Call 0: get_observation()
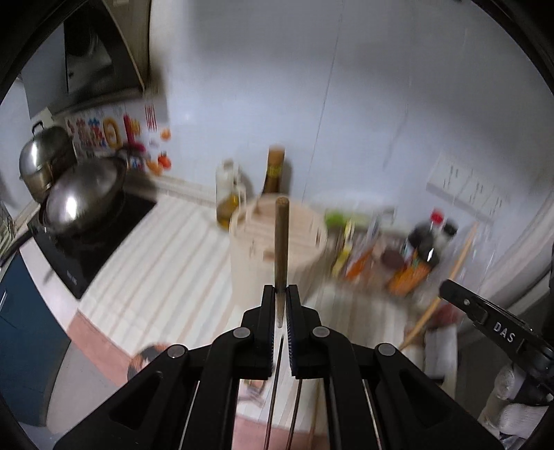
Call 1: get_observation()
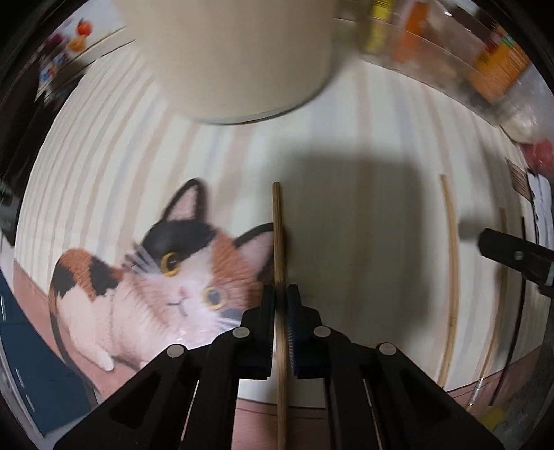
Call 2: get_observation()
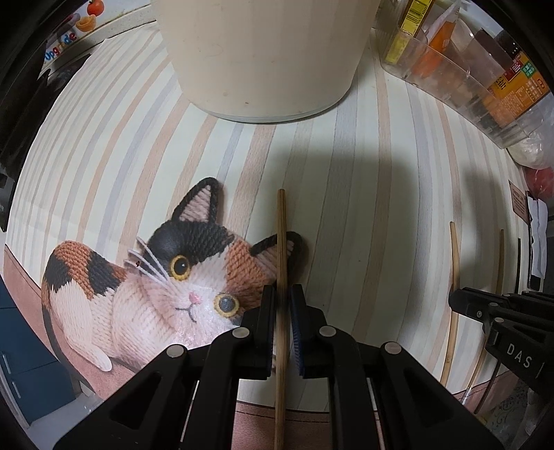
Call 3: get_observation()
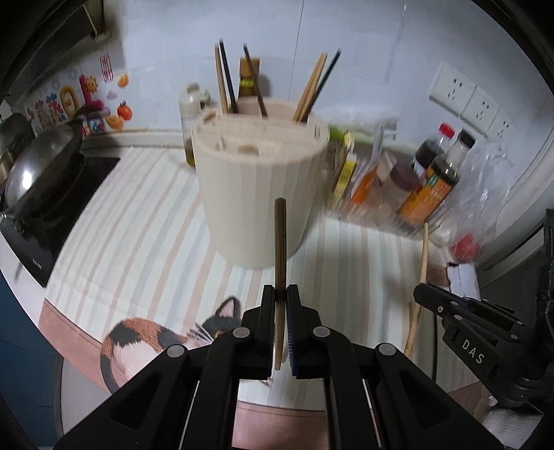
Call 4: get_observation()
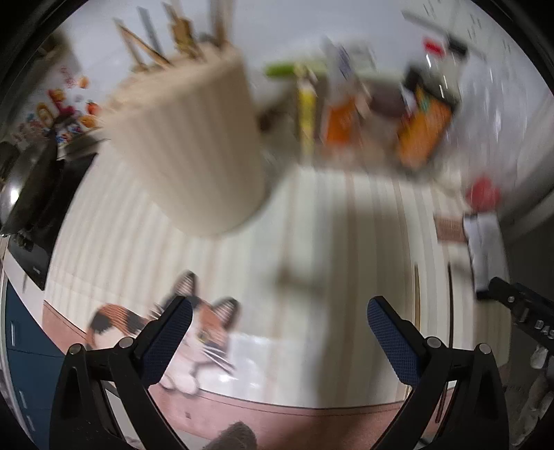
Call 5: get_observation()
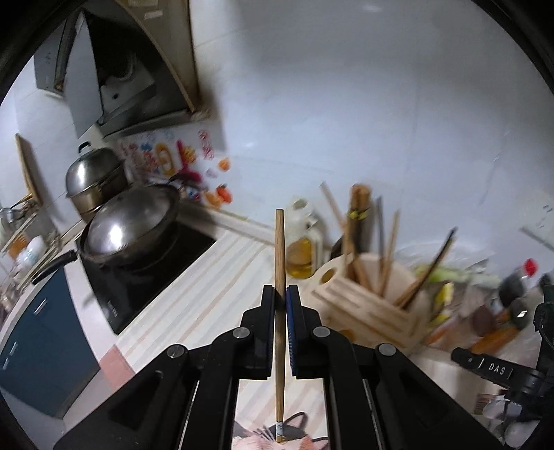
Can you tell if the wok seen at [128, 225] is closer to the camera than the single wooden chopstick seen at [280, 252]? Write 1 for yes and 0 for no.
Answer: 0
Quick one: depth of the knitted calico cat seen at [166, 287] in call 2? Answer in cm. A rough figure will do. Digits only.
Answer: 13
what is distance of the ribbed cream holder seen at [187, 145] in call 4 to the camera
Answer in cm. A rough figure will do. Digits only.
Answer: 14
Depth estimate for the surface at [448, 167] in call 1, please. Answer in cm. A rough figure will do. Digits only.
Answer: 14
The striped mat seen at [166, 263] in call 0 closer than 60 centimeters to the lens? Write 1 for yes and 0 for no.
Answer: 1
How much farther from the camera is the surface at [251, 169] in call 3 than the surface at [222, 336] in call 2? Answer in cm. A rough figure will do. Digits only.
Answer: 10
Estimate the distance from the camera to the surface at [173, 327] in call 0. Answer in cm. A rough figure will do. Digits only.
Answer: 37
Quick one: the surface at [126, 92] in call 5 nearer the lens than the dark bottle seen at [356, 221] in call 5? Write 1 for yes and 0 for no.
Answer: 0
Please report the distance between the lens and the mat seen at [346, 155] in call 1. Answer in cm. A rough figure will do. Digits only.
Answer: 14
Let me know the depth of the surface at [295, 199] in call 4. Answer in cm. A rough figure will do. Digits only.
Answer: 30
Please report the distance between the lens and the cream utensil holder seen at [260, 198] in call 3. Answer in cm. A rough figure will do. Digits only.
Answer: 20
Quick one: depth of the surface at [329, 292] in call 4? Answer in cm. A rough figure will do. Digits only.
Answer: 25
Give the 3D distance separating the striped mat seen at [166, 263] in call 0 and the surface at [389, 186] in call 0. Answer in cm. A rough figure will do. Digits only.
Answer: 56
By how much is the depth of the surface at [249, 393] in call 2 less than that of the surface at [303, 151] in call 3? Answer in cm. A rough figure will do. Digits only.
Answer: 6
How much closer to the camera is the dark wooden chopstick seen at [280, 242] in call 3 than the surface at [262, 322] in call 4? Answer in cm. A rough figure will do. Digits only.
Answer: 11
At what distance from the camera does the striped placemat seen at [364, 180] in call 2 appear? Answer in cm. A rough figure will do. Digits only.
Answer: 14
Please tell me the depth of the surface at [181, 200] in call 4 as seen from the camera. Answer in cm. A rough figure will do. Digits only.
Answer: 19
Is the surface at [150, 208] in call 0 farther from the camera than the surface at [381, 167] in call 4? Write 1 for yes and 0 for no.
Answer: 1
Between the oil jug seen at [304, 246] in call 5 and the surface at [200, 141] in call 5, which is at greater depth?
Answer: surface at [200, 141] in call 5
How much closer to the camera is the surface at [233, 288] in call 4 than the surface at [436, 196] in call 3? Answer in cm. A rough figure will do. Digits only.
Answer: 4
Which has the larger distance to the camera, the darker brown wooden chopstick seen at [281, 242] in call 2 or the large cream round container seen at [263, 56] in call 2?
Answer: darker brown wooden chopstick
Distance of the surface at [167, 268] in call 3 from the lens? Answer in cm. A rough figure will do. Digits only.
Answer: 31
